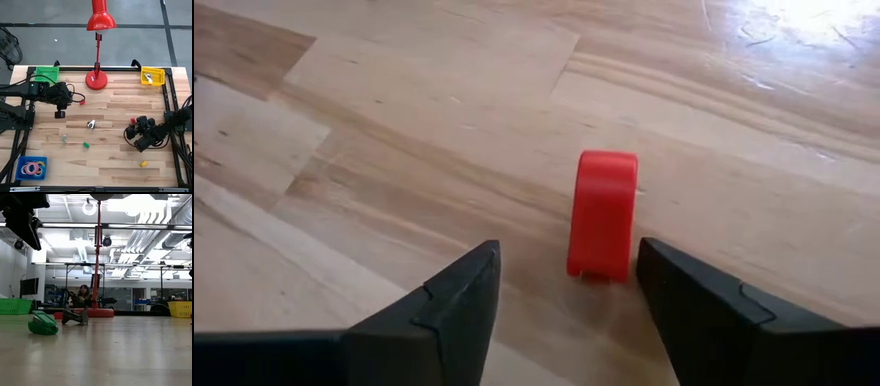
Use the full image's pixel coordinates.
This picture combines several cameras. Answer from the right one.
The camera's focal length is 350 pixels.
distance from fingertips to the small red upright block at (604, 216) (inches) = 1
